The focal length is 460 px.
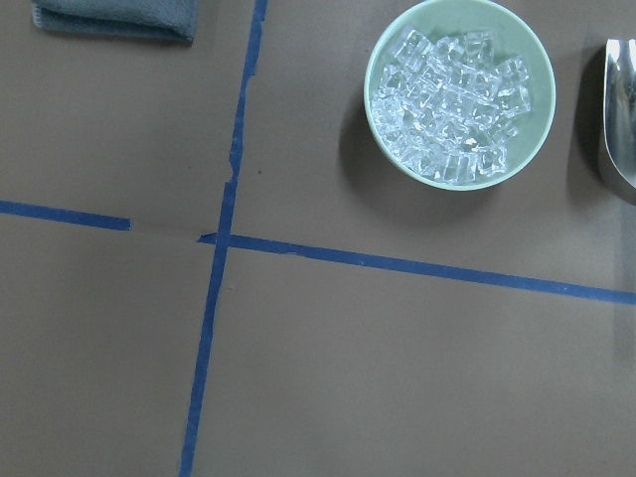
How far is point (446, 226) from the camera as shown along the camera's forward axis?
37.4 cm

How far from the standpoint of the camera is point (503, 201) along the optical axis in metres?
0.38

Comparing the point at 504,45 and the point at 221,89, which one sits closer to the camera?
the point at 504,45

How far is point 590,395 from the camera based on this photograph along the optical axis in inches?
15.01

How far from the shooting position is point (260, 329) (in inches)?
14.39

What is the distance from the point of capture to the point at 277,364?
1.202 feet

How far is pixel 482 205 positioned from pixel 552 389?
163 millimetres

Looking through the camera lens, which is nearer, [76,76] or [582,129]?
[76,76]

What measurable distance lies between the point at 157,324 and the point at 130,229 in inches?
3.06

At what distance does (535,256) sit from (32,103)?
1.372 feet

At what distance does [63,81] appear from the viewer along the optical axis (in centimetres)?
35.6

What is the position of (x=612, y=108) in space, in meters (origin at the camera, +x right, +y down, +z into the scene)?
(0.231, -0.101, 0.360)

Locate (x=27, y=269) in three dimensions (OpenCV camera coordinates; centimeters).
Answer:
(-22.6, 2.5, 35.5)

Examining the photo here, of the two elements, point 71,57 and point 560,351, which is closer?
point 71,57

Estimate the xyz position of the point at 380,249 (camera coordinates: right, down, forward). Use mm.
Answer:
(49, 10, 371)

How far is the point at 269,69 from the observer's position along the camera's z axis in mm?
366

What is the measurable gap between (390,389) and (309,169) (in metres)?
0.19

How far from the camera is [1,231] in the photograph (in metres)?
0.35

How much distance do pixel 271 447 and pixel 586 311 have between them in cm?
28.1

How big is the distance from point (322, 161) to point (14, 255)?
0.25 metres

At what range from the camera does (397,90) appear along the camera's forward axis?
1.097ft
